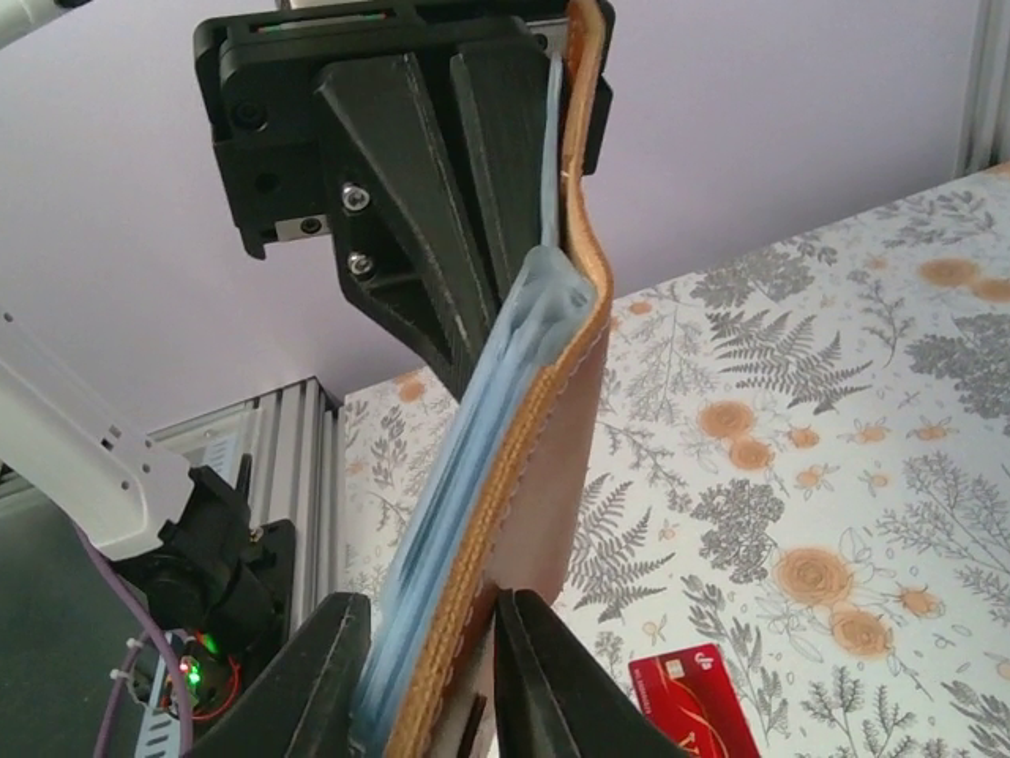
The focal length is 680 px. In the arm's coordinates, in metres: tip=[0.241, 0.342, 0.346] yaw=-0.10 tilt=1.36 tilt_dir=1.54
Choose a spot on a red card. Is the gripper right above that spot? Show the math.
Red card: pixel (682, 682)
Spot straight below the gripper: (441, 626)
Gap right in the image ≈ 0.040 m
Gap up in the image ≈ 0.153 m, ignoring height (the point only appears below the landing spot because of the viewpoint)
Image right, in the arm's axes = (cos(yaw), sin(yaw)) = (cos(-0.10), sin(-0.10)) = (0.995, -0.100)
Image up, in the arm's axes = (-sin(yaw), cos(yaw)) = (0.100, 0.995)
Move = gap right · image right + gap up · image up = 0.040 · (0.995, -0.100) + 0.153 · (0.100, 0.995) = (0.055, 0.148) m
Target = tip + move = (0.241, 0.342) + (0.055, 0.148) = (0.296, 0.490) m
Distance to move = √(0.055² + 0.148²) = 0.158 m
Lined up (within 0.02 m)? 0.158 ≥ 0.02, so no
